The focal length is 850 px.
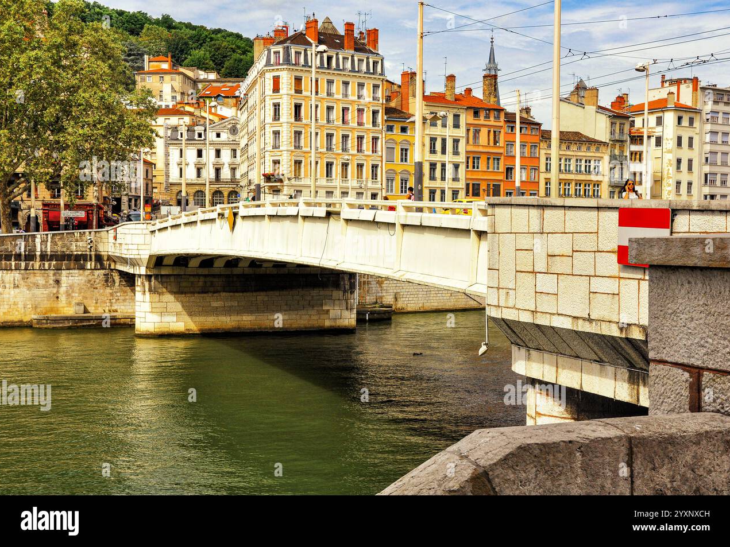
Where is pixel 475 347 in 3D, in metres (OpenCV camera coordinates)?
(4.53, 3.04, 34.72)

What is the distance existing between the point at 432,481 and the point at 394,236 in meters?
14.6

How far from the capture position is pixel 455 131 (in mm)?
76372

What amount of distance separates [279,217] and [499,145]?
56833 mm

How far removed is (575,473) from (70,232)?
42.5 m

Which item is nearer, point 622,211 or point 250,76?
point 622,211

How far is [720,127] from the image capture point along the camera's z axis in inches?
2541

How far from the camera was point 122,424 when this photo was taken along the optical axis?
72.9 feet

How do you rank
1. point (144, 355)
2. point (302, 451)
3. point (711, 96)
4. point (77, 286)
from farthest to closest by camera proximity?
point (711, 96) → point (77, 286) → point (144, 355) → point (302, 451)

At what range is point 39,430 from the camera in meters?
21.1

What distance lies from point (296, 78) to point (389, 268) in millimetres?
51565

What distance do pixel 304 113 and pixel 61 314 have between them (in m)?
32.5

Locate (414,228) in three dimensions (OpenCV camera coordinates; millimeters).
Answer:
(1042, -946, 17640)

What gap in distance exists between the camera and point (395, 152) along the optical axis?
73686 mm

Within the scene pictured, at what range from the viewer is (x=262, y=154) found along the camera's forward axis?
224 ft

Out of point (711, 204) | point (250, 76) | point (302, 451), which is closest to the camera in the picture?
point (711, 204)

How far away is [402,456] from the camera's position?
18.3 metres

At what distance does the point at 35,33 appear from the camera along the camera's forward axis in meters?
51.9

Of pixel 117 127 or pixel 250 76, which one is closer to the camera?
pixel 117 127

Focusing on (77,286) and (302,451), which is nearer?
(302,451)

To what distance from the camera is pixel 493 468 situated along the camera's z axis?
3816 mm

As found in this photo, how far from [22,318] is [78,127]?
12556 mm

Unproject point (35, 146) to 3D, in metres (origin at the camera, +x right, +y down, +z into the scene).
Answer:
(-19.08, -7.35, 48.98)
